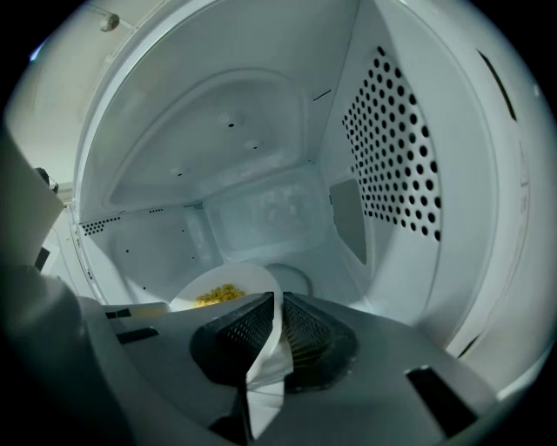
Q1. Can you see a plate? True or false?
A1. true

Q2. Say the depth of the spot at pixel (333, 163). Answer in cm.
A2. roughly 12.3cm

